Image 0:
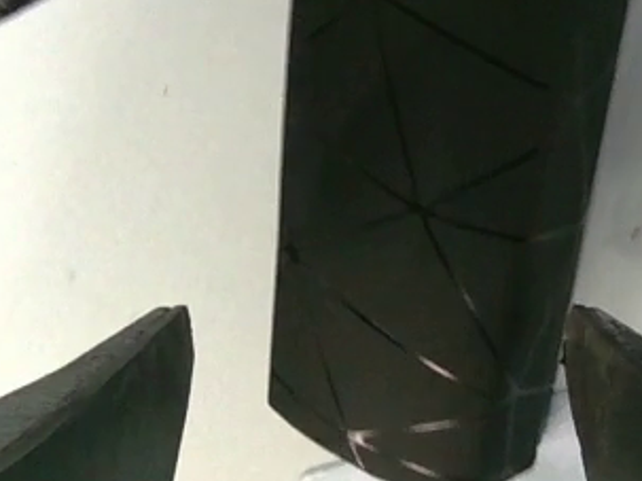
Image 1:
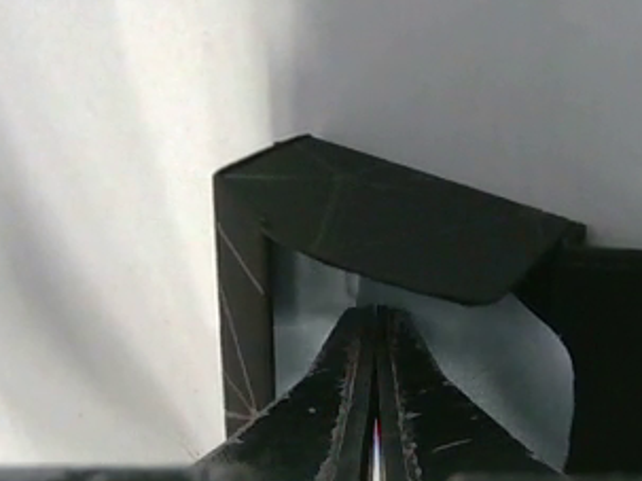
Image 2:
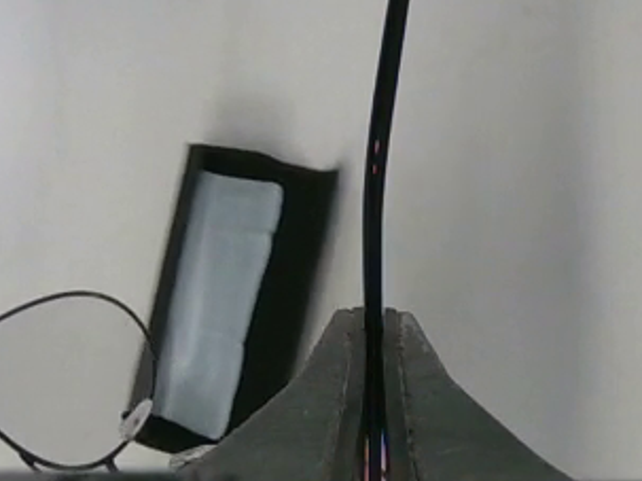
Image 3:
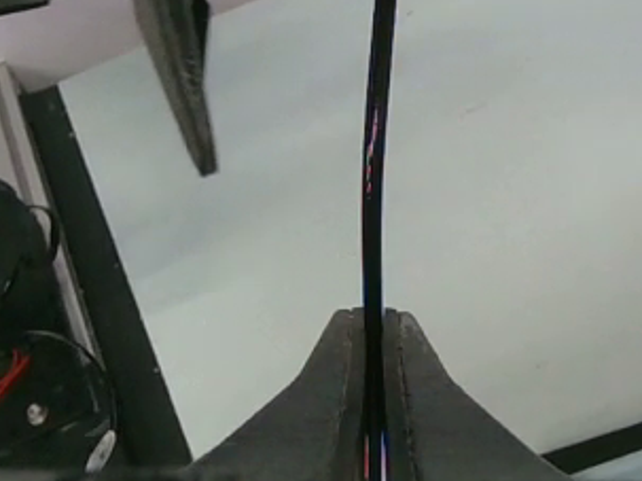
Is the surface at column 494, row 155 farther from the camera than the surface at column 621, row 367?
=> Yes
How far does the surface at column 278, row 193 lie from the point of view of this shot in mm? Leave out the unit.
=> 679
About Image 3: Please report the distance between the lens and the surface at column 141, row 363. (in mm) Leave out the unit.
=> 618
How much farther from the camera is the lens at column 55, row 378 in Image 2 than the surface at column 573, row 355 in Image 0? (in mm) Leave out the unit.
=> 364
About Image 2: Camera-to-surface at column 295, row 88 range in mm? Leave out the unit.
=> 464
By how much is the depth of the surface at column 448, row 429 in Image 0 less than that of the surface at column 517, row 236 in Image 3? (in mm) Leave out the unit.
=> 454
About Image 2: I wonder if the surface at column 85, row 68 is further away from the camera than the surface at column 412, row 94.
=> Yes
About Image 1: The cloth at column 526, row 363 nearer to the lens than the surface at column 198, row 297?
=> Yes
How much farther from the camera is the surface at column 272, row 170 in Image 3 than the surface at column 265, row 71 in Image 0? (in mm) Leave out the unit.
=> 491
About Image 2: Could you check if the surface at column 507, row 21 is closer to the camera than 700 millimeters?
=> Yes
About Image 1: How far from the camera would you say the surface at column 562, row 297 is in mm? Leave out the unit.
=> 115
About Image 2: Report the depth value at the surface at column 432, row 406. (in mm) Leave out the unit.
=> 96
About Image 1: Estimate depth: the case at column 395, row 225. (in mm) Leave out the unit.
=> 120
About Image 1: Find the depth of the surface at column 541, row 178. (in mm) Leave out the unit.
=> 123
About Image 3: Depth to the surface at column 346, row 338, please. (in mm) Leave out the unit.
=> 124
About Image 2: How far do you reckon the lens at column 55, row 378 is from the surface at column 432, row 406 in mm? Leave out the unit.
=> 449
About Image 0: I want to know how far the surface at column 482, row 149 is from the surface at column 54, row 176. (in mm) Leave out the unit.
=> 165
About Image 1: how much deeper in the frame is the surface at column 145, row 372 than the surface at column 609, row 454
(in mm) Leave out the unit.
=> 102
